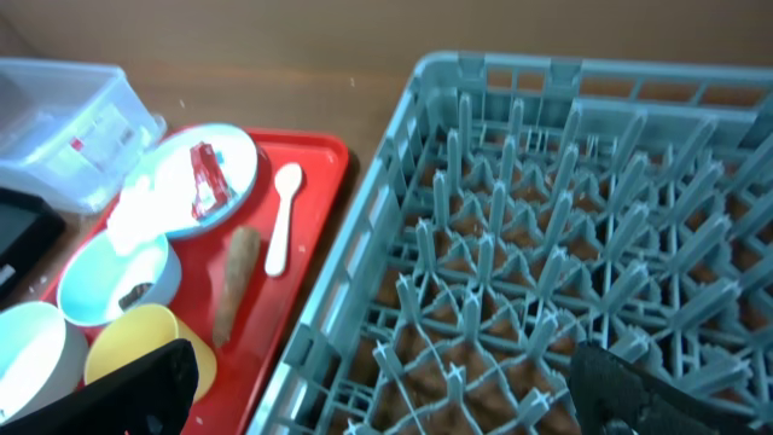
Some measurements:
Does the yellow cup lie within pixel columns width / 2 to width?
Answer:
No.
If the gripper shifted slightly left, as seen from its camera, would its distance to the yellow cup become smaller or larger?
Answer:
Smaller.
